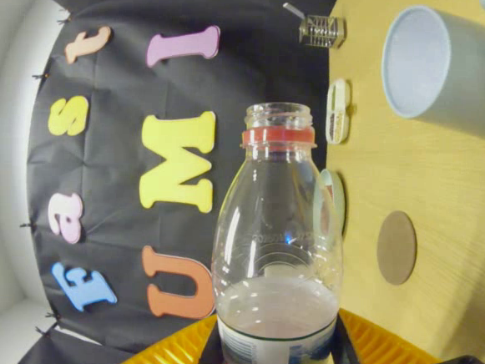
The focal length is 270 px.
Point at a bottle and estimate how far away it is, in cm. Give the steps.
Position in the image: (278, 255)
Opposite edges: (212, 265), (341, 265)
Span in pixels = 341 - 212 = 129 px
Physical span: about 5.3 cm
Distance = focal length * physical span / span in pixels = 270 * 5.3 / 129 = 11.1 cm
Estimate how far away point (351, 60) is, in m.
0.49
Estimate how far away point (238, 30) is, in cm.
75.5
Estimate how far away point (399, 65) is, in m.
0.13
